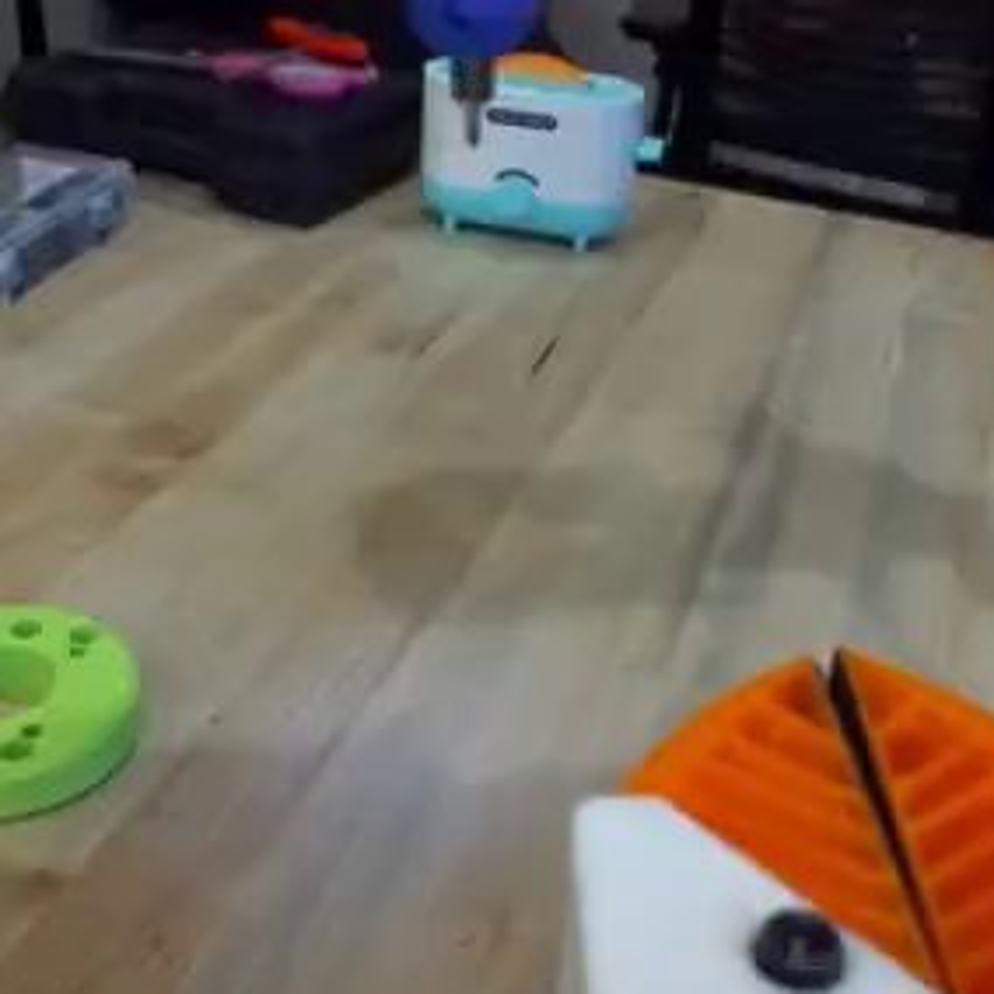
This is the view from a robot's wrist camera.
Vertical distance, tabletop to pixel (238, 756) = 0 centimetres
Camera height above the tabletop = 28 centimetres
